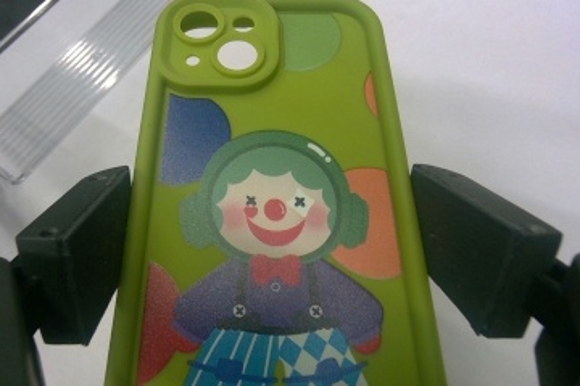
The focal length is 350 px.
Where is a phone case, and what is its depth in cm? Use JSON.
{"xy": [274, 295], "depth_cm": 7.5}
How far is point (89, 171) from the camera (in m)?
0.24
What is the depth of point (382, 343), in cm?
7.1
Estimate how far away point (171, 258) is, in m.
0.08
